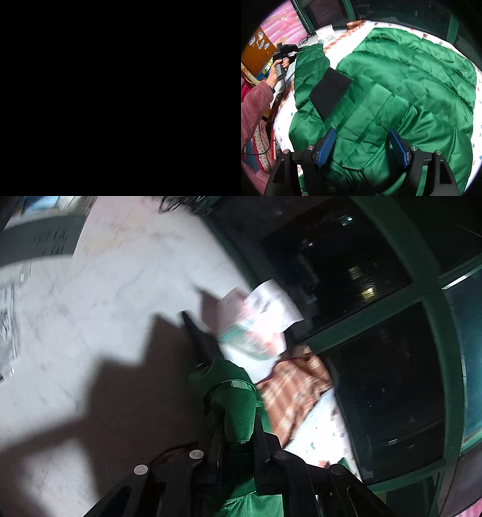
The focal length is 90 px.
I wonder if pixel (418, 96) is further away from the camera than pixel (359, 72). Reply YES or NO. NO.
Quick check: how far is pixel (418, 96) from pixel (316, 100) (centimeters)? ~20.5 centimeters.
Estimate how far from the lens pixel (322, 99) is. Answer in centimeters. ~17.9 centimeters.
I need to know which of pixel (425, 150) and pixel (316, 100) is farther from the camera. Pixel (316, 100).
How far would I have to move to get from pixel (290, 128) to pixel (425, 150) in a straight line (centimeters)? ~26.1 centimeters.
